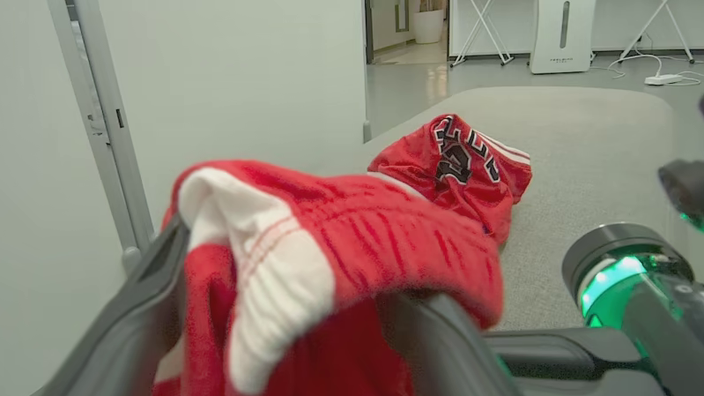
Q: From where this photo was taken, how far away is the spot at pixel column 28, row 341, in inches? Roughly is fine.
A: Approx. 25 inches.
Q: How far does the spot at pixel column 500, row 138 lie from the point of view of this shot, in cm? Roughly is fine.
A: Approx. 81 centimetres.
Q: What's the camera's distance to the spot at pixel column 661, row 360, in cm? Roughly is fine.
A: Approx. 13 centimetres.
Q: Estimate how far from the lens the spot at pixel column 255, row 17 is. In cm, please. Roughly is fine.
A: Approx. 100 centimetres.
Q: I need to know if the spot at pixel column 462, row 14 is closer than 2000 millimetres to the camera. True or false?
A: False.
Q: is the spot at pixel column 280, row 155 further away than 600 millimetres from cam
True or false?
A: True.
